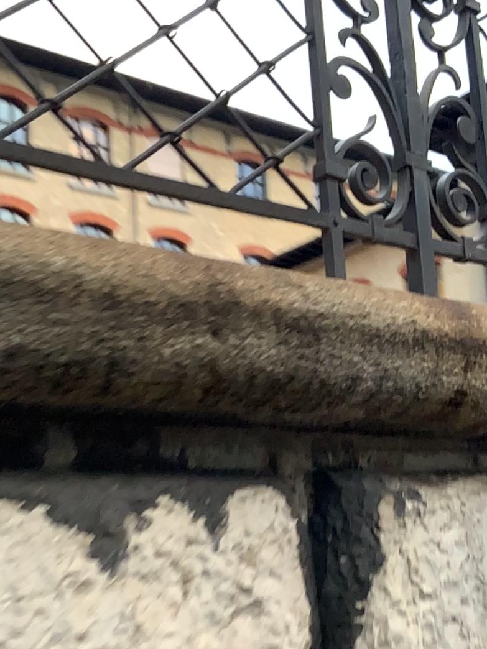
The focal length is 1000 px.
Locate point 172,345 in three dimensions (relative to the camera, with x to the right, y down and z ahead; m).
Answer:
(-0.08, 0.02, 1.13)

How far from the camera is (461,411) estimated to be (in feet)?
4.78

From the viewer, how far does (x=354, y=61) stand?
69.0 inches

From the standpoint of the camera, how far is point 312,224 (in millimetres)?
1593

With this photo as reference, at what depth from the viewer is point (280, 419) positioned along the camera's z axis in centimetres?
133

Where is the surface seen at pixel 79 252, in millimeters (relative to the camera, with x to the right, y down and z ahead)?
(-174, -76, 1086)

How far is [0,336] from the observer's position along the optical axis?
39.9 inches

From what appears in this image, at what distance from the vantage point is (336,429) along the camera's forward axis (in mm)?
1425

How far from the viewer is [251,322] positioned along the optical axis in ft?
3.93

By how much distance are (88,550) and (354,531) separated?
44 centimetres

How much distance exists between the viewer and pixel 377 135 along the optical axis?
1760 mm

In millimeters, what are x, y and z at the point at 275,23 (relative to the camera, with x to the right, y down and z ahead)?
(53, -487, 1654)

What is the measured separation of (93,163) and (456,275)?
2.38 ft

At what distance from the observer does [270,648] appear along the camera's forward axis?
4.04 ft
